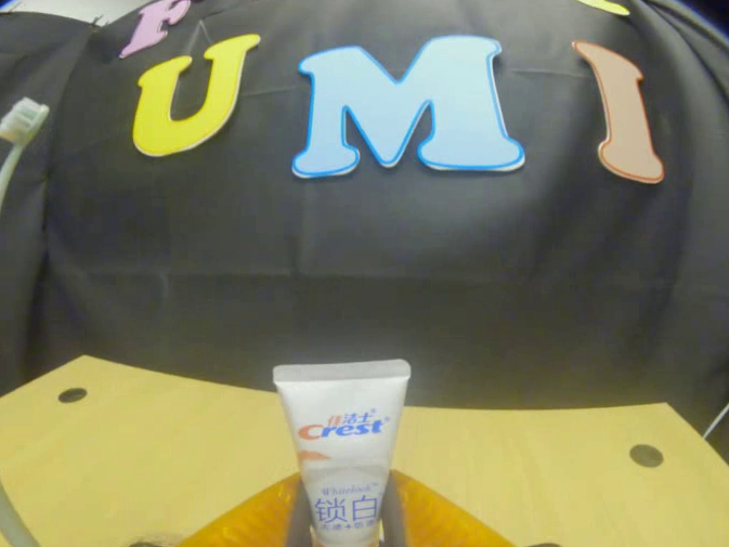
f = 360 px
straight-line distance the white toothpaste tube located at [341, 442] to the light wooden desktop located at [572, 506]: 29.0 centimeters
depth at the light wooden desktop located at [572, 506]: 20.6 centimeters
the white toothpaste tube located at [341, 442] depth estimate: 10.1 centimeters
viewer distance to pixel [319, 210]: 51.4 centimeters
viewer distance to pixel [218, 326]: 56.2 centimeters
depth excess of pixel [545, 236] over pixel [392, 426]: 34.0 centimeters
